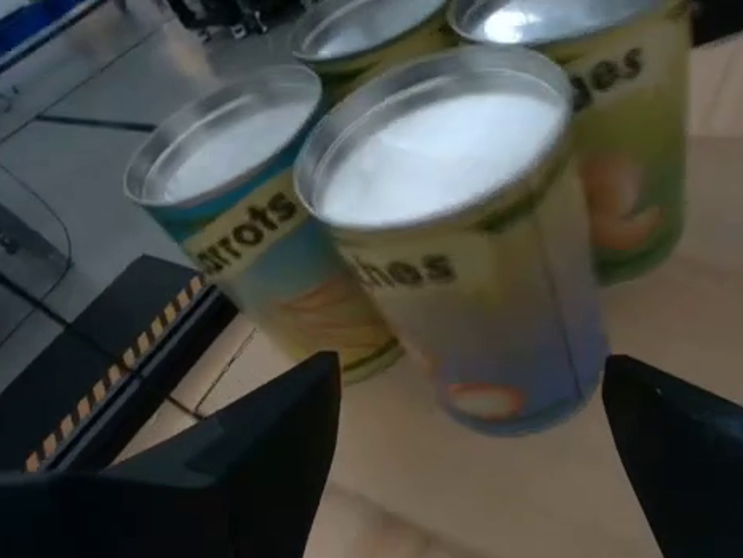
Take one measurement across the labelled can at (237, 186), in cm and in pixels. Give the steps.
True size ≈ 9.4 cm
Edge pixels: (210, 94), (288, 354)
Size in pixels = √((288 - 210)² + (354 - 94)²) = 271 px
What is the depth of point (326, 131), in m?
0.125
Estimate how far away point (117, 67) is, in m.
3.698
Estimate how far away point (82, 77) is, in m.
3.465
